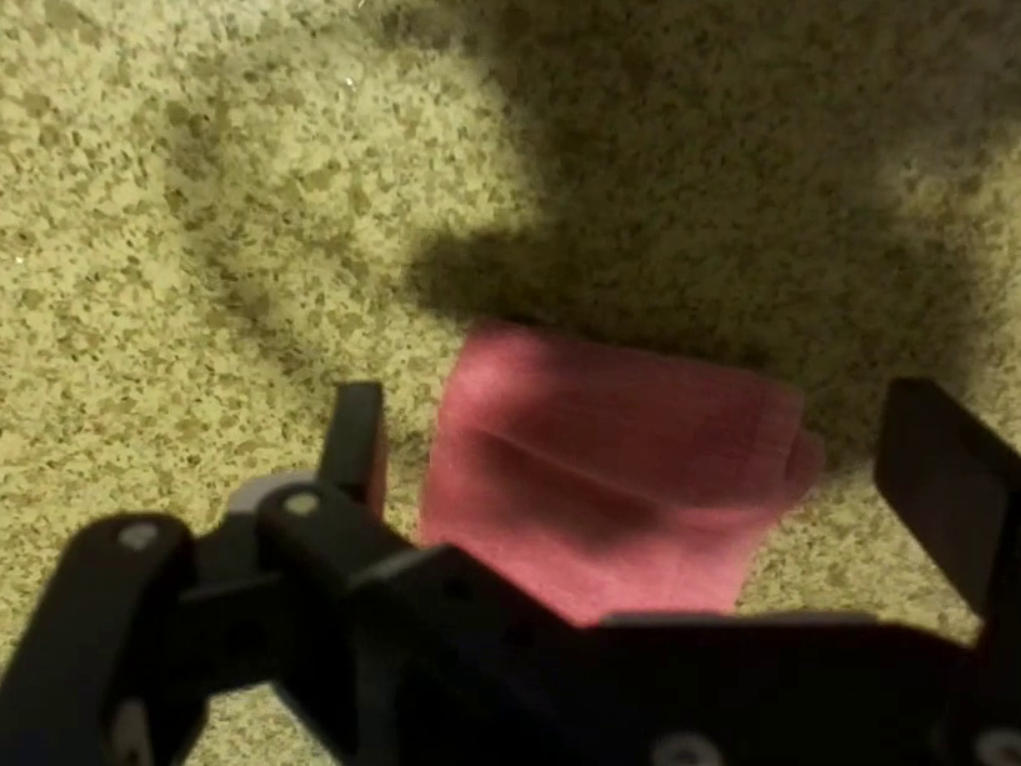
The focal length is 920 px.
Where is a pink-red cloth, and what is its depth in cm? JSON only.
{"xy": [627, 457], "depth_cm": 32.2}
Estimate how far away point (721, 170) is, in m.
0.306
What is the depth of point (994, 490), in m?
0.127
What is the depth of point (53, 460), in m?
0.347
